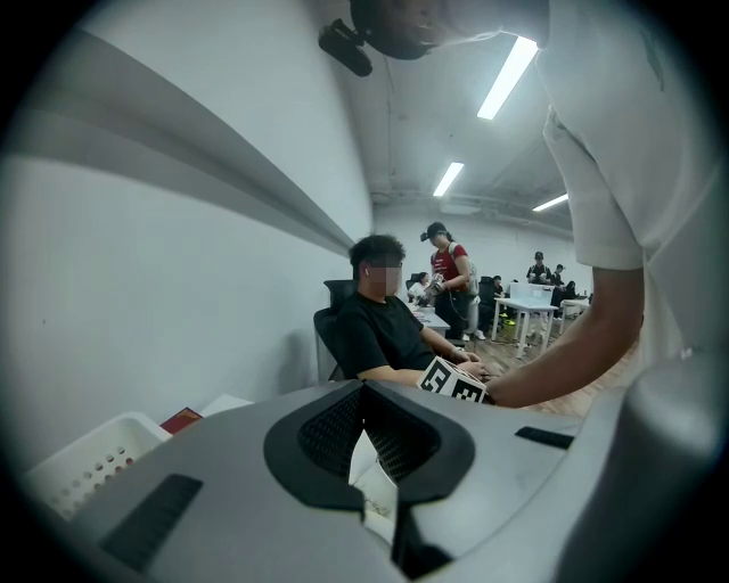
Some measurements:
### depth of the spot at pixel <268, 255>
76 cm.

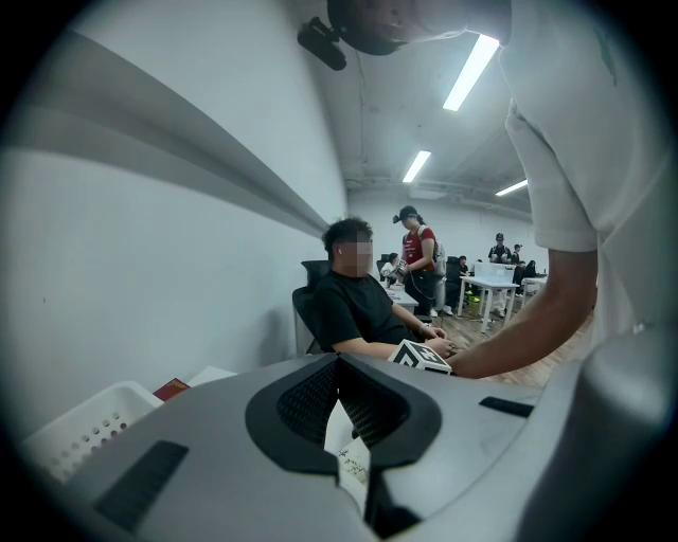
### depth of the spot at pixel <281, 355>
100 cm.

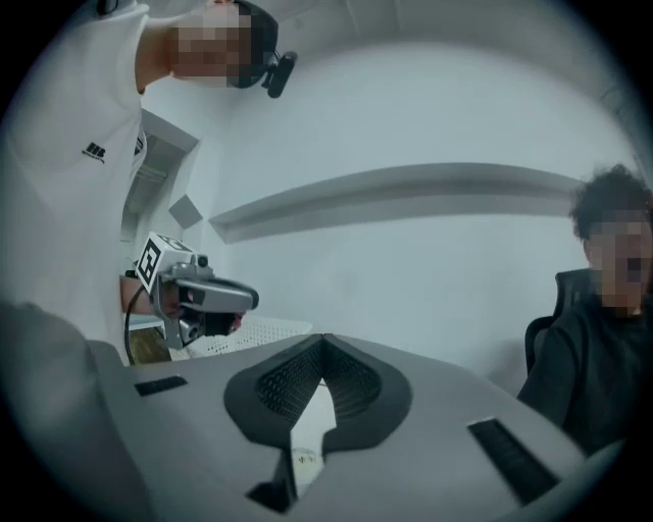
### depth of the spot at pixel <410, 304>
57 cm.

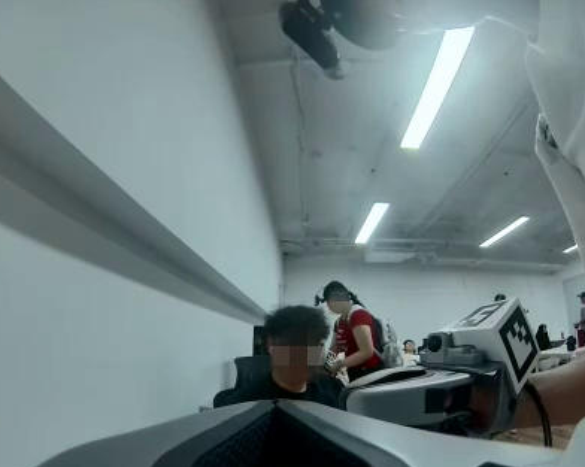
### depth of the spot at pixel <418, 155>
257 cm.

